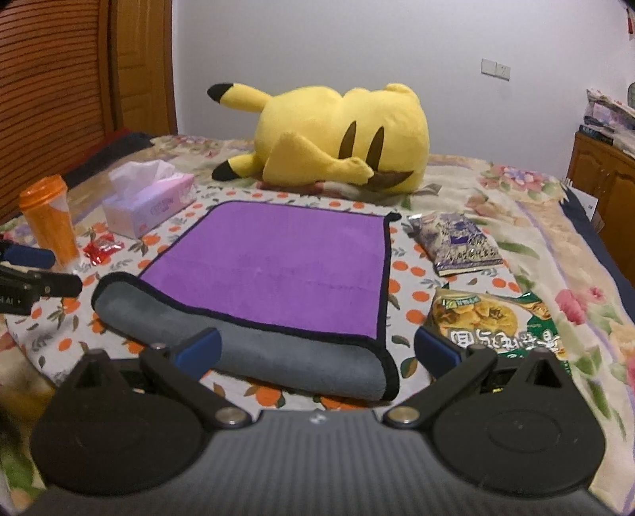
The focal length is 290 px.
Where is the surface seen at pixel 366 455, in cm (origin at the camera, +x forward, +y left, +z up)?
(4.4, -0.9, -3.5)

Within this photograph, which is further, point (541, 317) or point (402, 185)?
point (402, 185)

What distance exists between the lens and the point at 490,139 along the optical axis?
1.332 meters

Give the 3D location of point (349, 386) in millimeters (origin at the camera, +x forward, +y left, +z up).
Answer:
(199, -22, -92)

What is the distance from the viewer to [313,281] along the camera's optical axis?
32.4 cm

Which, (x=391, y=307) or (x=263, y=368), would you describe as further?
(x=391, y=307)

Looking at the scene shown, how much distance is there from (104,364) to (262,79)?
1797mm

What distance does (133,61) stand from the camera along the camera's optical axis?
1.158 meters

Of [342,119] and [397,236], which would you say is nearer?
[397,236]

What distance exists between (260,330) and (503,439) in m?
0.233

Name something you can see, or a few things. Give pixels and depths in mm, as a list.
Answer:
- towel (278, 261): 354 mm

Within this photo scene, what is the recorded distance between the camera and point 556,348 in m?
0.196

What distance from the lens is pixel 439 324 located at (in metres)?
0.231

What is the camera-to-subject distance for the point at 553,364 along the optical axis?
2.54 inches

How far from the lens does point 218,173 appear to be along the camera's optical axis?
661 millimetres

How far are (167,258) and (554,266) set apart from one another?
2.018 feet

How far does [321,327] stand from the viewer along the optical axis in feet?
0.886

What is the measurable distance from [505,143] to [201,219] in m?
1.622
